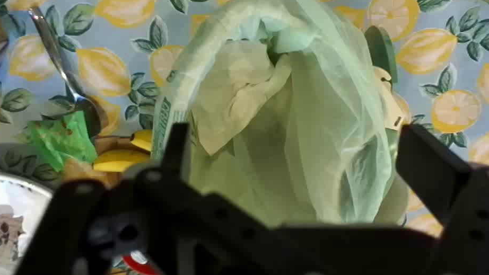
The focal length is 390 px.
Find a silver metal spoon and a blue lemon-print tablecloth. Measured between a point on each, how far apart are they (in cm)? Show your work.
Silver metal spoon: at (55, 50), depth ≈ 56.8 cm
Blue lemon-print tablecloth: at (474, 120), depth ≈ 62.5 cm
Difference across the image ≈ 65.6 cm
Depth difference = 62.5 - 56.8 = 5.7 cm
Total distance = sqrt(difference across the image^2 + depth difference^2) = sqrt(65.6^2 + 5.7^2) = 65.8 cm
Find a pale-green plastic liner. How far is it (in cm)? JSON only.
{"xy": [338, 133], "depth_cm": 39.0}
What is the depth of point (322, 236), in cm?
9.3
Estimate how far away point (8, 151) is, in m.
0.62
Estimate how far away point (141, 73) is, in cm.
58.6
